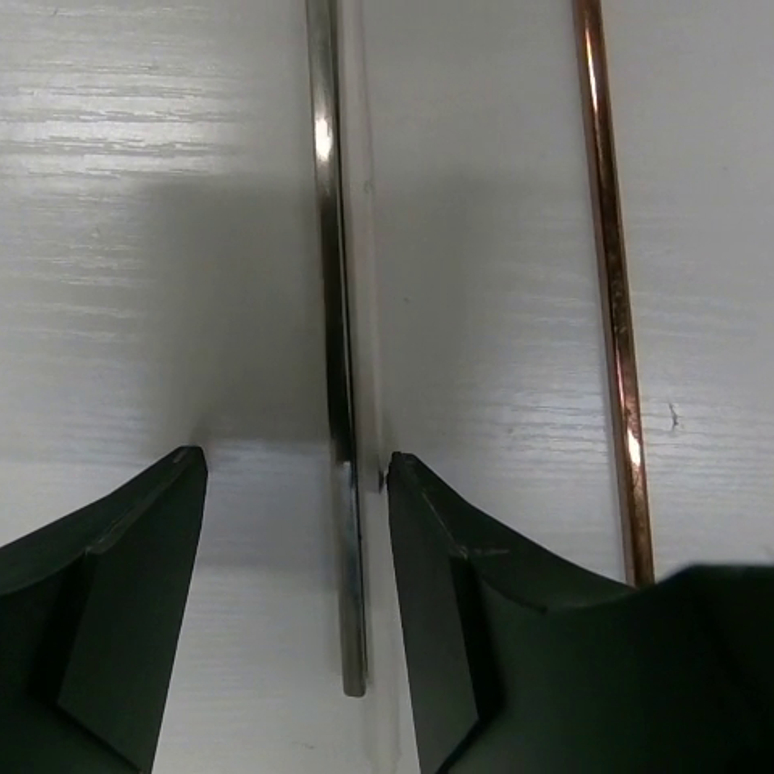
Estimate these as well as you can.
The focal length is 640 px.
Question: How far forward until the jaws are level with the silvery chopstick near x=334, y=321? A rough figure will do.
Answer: 2 centimeters forward.

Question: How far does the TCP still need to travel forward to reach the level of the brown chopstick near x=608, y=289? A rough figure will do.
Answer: 2 centimeters ahead.

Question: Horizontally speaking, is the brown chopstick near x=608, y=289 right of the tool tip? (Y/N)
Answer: Y.

